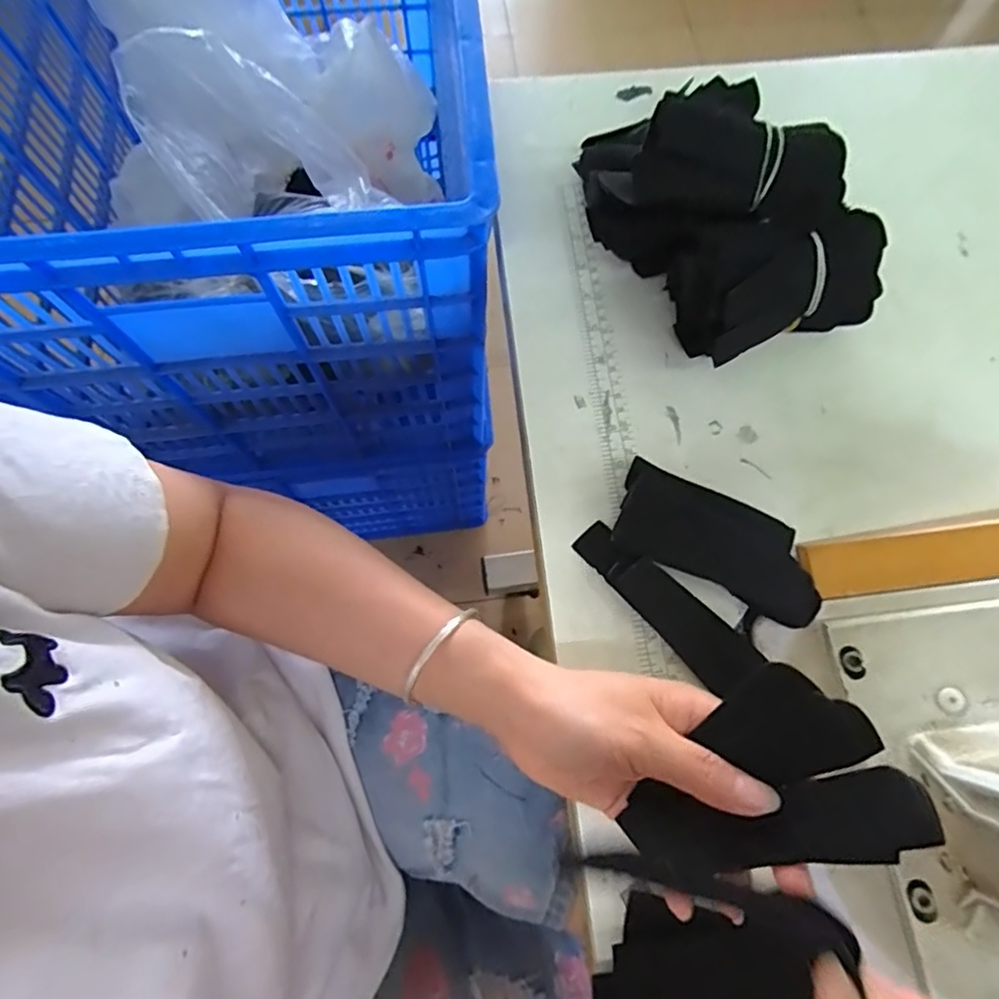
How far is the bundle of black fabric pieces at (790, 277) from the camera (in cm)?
36.1
